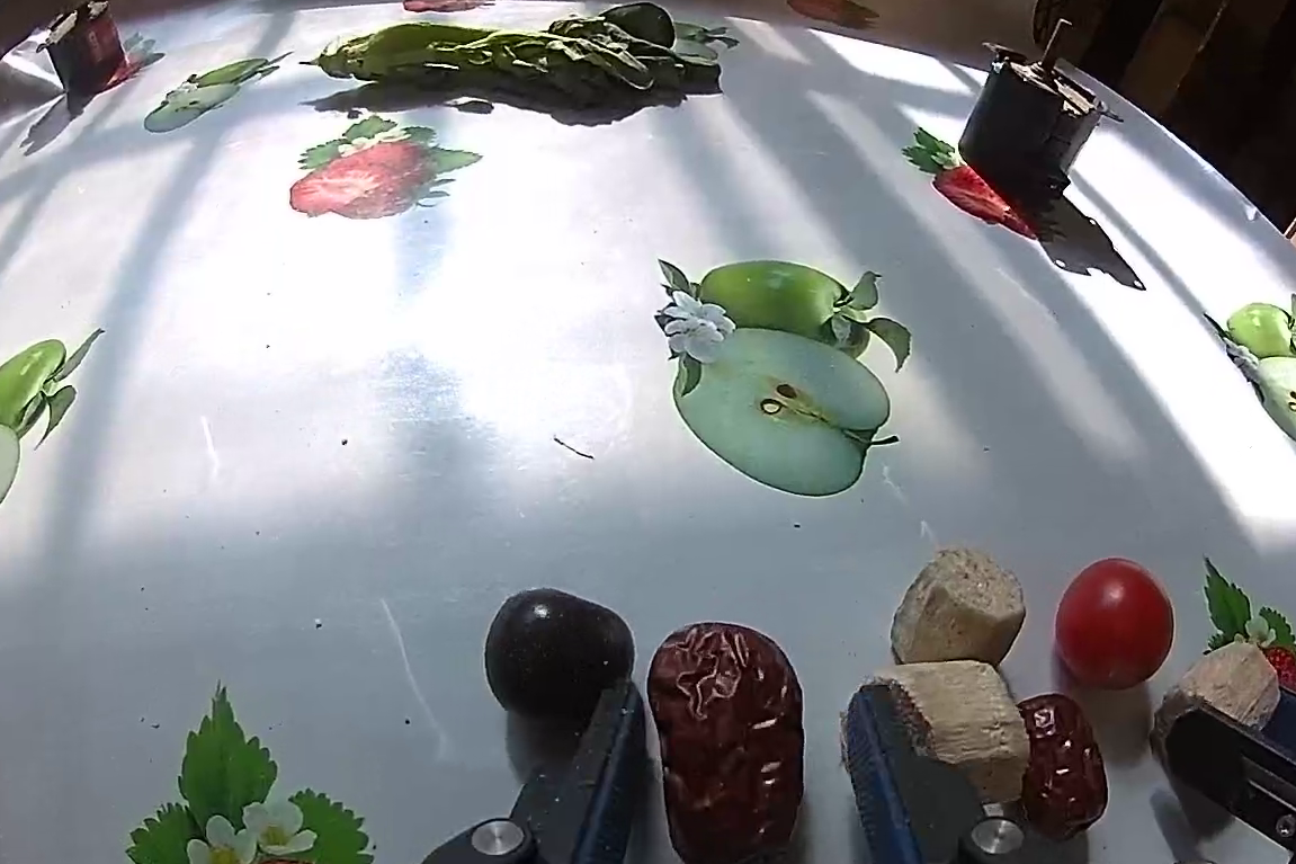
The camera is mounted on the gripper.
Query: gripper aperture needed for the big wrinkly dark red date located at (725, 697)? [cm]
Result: Close to 2.2 cm.
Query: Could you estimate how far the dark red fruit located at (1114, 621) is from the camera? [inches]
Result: Looks like 5.4 in.
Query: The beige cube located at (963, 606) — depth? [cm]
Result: The depth is 13.0 cm.
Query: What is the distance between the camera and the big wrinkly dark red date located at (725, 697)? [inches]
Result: Maybe 4.1 in.
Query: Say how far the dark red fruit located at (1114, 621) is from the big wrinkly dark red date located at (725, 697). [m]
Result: ~0.091 m
